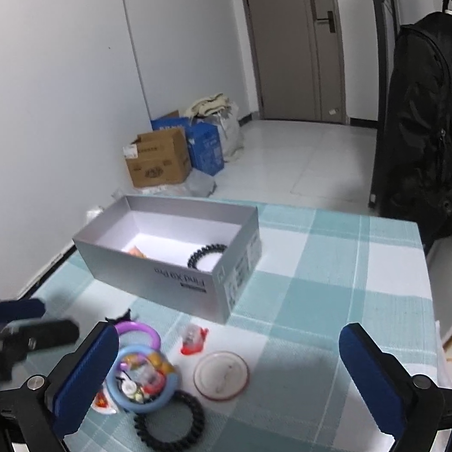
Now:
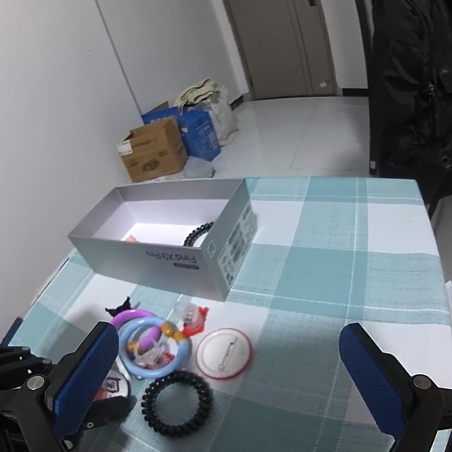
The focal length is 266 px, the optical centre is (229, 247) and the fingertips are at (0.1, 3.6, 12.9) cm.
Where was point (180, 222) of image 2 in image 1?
[185, 239]
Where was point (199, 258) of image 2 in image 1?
[208, 282]
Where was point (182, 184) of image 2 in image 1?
[193, 203]
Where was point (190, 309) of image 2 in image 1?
[191, 329]
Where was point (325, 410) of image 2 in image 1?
[314, 436]
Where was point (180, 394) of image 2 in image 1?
[174, 412]
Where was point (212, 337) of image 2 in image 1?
[210, 359]
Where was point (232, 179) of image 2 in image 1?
[244, 206]
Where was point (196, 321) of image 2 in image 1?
[196, 341]
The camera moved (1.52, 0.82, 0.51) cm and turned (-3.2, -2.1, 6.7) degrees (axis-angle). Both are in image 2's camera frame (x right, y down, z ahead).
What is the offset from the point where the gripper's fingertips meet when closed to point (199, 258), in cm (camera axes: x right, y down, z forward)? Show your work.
Match in image 1: (208, 282)
Lens distortion: small
Without the rotation = (208, 282) rotated by (3.2, 2.1, -6.7) degrees = (221, 269)
Parallax in x = 221 - 199 = 22 px
Pixels from centre = 221 - 229 = -8 px
Depth = (focal length · move right - pixels from centre · move ahead) / parallax = (266 · 1.52 - (-8) · 0.51) / 22 = (404.32 - (-4.08)) / 22 = 408.4 / 22 = 18.6 cm
Right of the camera = (x - centre x) · depth / focal length = (199 - 229) · 18.6 / 266 = -2.1 cm
Down from the camera = (y - centre y) · depth / focal length = (258 - 247) · 18.6 / 266 = 0.8 cm
Offset = (right, down, depth) - fingertips = (-2.1, 0.8, 18.6) - (0.1, 3.6, 12.9) = (-2.2, -2.8, 5.7) cm
Is that point where the fingertips would close? no
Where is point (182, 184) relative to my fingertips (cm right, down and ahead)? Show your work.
Match in image 1: (193, 203)
Lens distortion: small
Without the rotation = (193, 203) rotated by (3.2, 2.1, -6.7) degrees = (197, 192)
Parallax in x = 197 - 182 = 15 px
Pixels from centre = 197 - 229 = -32 px
Depth = (focal length · move right - pixels from centre · move ahead) / parallax = (266 · 1.52 - (-32) · 0.51) / 15 = (404.32 - (-16.32)) / 15 = 420.64 / 15 = 28.0 cm
Right of the camera ≈ -5.2 cm
Down from the camera ≈ -6.8 cm
Offset = (right, down, depth) - fingertips = (-5.2, -6.8, 28.0) - (0.1, 3.6, 12.9) = (-5.3, -10.4, 15.1) cm
Is that point where the fingertips would close? no
